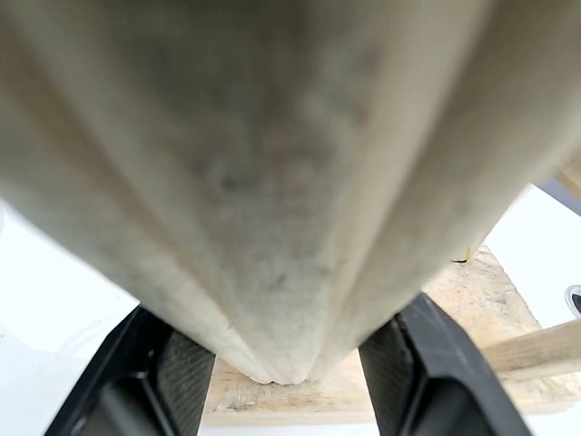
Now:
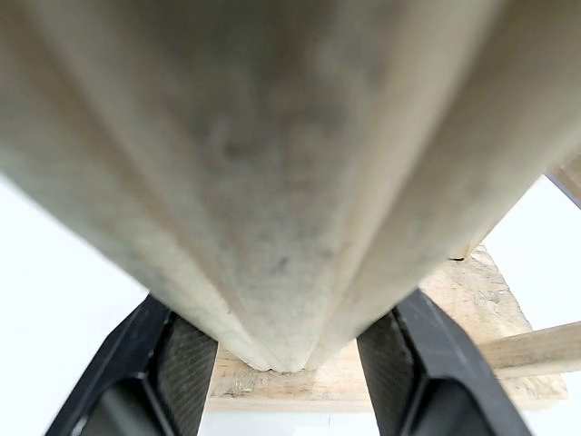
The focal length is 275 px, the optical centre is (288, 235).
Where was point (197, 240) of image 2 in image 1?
moved
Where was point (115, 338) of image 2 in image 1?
on the gripper
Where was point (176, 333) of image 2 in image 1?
on the gripper
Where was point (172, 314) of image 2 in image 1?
on the gripper
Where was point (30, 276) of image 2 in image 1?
out of view
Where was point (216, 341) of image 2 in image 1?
on the gripper
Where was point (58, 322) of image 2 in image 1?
out of view
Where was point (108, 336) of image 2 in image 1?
on the gripper
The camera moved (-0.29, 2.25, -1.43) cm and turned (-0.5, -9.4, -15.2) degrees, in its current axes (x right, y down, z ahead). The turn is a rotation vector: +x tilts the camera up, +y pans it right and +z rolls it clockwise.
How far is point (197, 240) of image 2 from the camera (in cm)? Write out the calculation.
Match in image 1: it moved, so can't triangulate
Estimated depth ≈ 4.8 cm
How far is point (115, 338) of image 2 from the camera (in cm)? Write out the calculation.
Match in image 1: it moves with the camera, so can't triangulate
Estimated depth ≈ 6.2 cm
